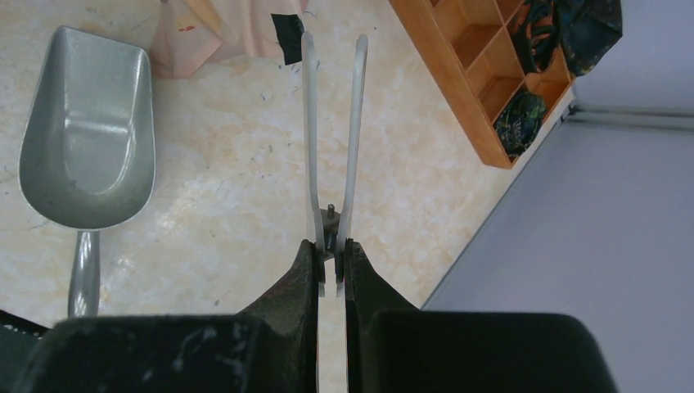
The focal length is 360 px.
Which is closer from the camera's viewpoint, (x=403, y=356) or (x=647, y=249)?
(x=403, y=356)

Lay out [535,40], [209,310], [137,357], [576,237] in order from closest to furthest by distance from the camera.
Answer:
[137,357] → [209,310] → [535,40] → [576,237]

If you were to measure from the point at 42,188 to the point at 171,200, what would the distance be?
0.298 feet

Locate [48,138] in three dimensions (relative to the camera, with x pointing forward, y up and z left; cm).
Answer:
(25.3, 4.4, 21.7)

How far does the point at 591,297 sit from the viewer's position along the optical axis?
496mm

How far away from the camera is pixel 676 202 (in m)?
0.504

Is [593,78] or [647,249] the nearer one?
[647,249]

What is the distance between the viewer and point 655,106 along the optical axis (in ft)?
1.910

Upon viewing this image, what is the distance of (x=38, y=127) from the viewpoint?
0.791 feet

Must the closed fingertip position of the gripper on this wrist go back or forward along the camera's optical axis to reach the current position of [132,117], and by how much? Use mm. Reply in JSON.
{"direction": "forward", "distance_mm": 130}

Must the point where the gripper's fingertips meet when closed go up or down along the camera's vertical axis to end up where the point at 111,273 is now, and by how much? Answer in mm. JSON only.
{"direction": "down", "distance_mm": 46}

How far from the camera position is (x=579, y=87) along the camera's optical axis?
0.645 meters

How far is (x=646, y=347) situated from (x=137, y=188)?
1.929 feet

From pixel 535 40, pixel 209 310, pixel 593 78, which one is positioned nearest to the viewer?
pixel 209 310

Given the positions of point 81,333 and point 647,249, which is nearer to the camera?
point 81,333

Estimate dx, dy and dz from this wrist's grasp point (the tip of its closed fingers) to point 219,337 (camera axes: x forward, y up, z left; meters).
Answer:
(-0.117, 0.008, 0.008)

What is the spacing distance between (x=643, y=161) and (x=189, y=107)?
67.1cm

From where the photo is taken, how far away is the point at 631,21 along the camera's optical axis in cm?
50.4

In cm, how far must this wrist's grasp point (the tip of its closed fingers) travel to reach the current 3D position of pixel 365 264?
3.9

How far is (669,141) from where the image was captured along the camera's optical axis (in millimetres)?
561

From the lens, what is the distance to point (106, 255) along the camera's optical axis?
0.304m

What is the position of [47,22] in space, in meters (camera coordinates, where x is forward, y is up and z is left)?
(0.247, 0.124, 0.211)

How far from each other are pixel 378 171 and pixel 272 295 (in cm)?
36.2

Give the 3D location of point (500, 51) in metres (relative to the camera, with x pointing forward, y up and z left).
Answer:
(0.456, 0.192, -0.199)

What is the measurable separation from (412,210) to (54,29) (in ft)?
1.331

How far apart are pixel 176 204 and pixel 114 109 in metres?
0.093

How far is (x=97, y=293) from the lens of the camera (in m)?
0.274
